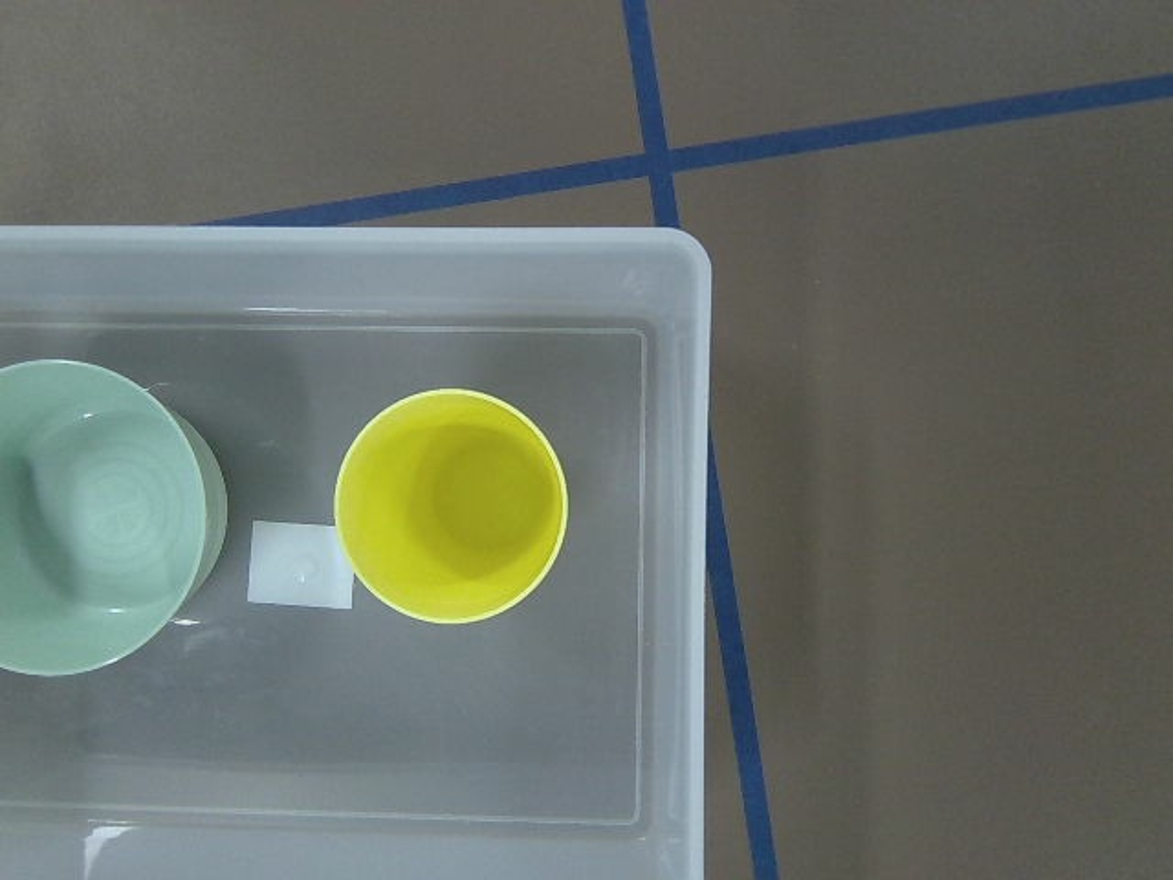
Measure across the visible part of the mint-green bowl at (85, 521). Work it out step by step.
Physical span ≈ 11.1 cm
Edges: (113, 373), (113, 662)
Span in pixels = 662 - 373 = 289 px
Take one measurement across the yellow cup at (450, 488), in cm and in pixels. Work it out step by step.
Physical span ≈ 7.8 cm
Edges: (450, 389), (450, 624)
Span in pixels = 624 - 389 = 235 px
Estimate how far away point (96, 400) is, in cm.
36.1
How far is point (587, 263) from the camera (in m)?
0.288
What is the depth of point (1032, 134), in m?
0.358
